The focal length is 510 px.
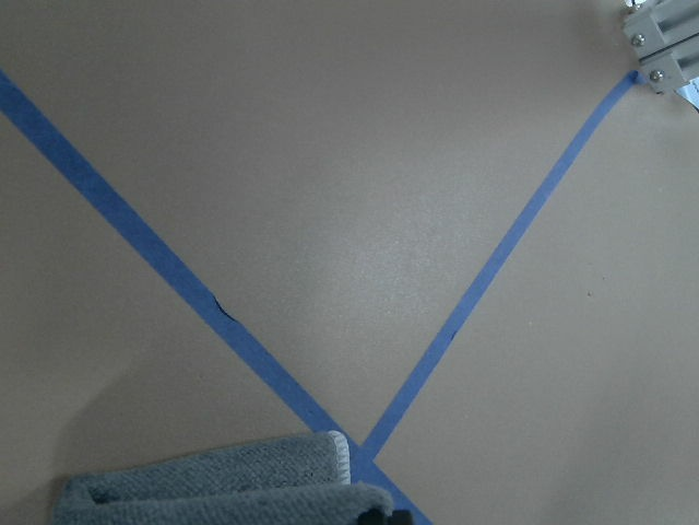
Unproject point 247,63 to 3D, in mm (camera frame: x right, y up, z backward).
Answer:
(-46, 91, -230)

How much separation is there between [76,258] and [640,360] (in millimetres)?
358

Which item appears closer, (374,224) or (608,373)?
(374,224)

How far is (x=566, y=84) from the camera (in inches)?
13.71

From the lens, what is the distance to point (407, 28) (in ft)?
0.921

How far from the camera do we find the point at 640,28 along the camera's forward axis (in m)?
0.377

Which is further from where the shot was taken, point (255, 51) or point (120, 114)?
point (255, 51)

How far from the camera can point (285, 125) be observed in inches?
9.30

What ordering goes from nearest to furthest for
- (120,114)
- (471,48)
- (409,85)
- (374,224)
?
(120,114), (374,224), (409,85), (471,48)

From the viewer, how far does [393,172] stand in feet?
0.871

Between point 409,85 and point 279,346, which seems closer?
point 279,346

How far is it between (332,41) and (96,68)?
0.113m

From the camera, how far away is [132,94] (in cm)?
20.3

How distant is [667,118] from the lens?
0.412m

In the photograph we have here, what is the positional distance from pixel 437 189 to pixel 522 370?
11.7cm

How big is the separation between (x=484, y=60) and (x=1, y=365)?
290mm

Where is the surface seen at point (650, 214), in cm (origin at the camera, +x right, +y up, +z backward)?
(22.8, 3.8, -38.3)

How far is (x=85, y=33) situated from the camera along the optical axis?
0.197 m

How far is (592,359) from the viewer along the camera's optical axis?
1.087 feet

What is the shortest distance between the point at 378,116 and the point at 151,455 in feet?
0.620

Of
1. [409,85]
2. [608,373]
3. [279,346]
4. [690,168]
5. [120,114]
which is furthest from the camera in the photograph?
[690,168]

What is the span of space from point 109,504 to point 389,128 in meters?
0.207

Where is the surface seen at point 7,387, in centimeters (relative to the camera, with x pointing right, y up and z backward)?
(-11.7, -4.2, -17.2)
